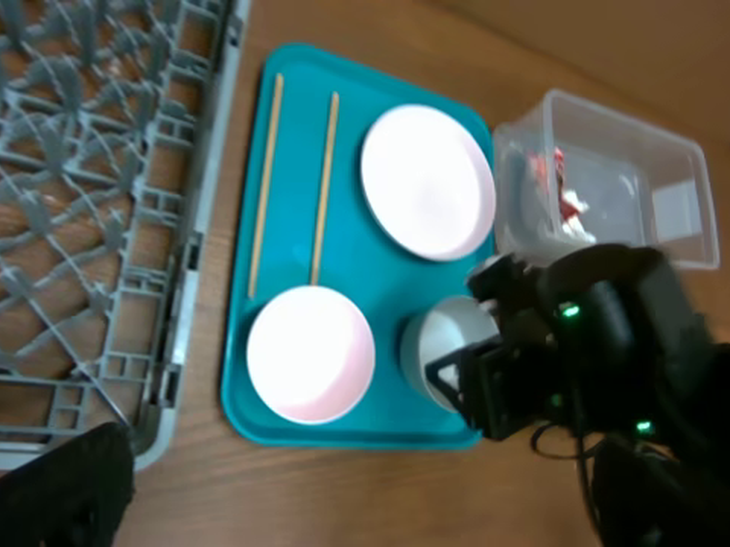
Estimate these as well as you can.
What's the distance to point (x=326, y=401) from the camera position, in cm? 44.7
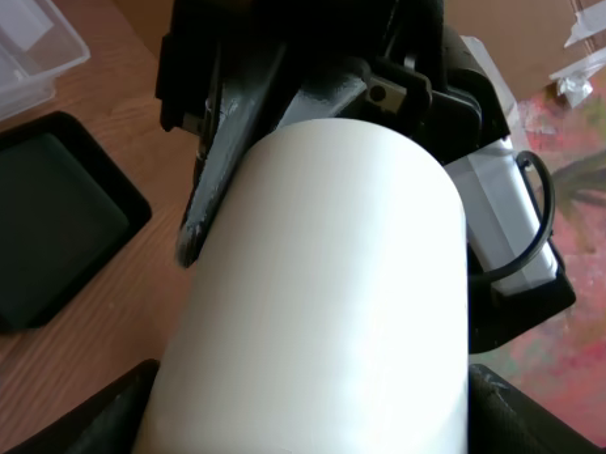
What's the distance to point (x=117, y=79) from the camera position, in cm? 77.0
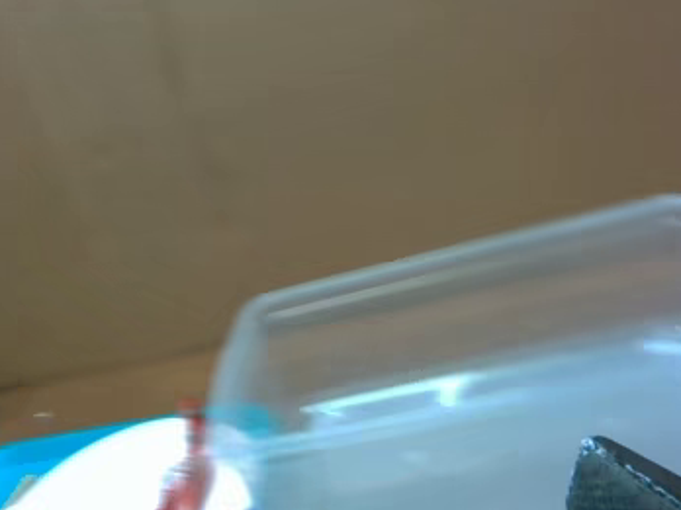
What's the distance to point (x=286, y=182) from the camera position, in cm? 60.9
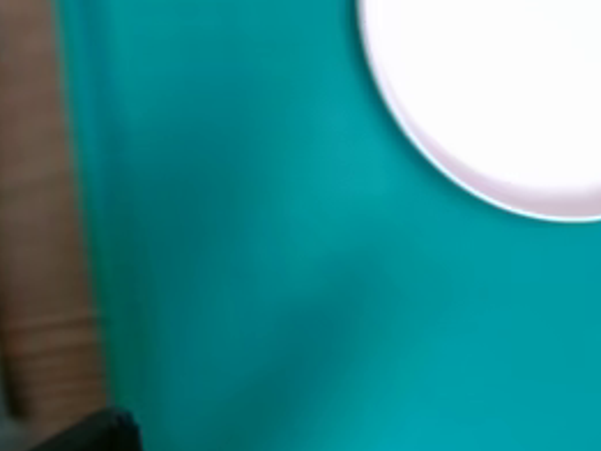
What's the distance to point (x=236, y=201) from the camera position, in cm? 31.9
